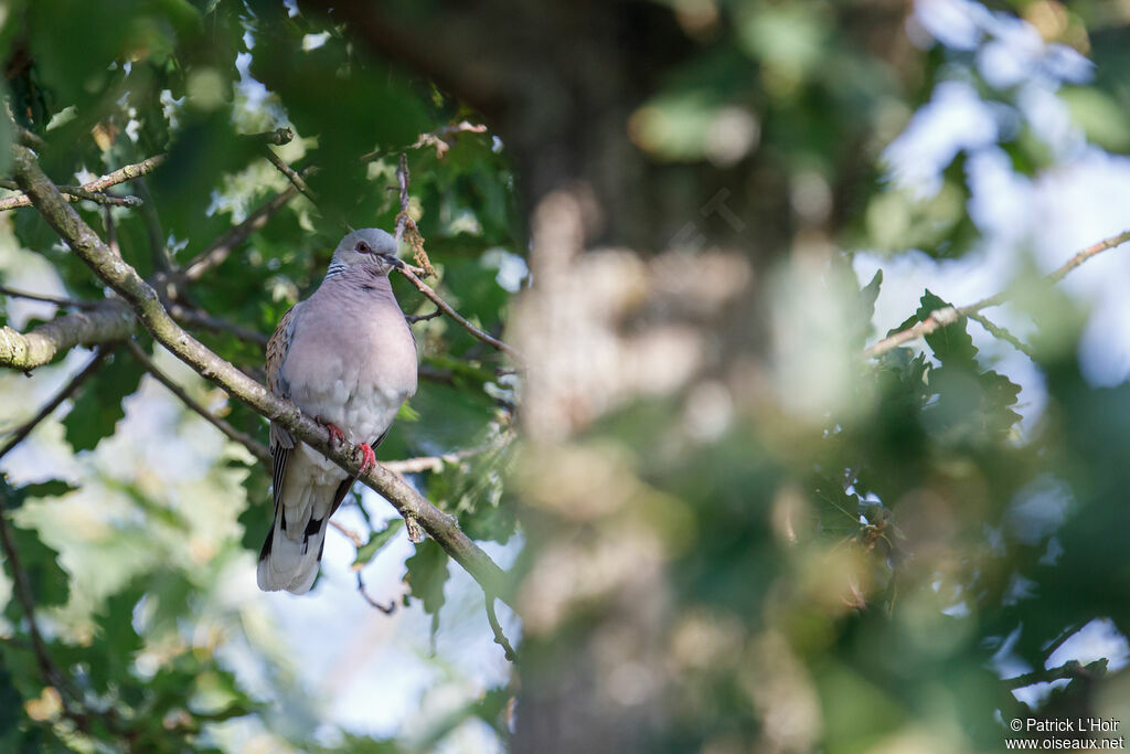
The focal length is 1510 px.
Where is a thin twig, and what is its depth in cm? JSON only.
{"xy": [198, 407], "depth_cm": 120.6}
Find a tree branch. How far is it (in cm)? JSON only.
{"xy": [243, 382], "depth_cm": 98.6}
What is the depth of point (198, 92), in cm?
63.8
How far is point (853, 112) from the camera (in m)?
0.686
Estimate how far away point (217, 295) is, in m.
1.369
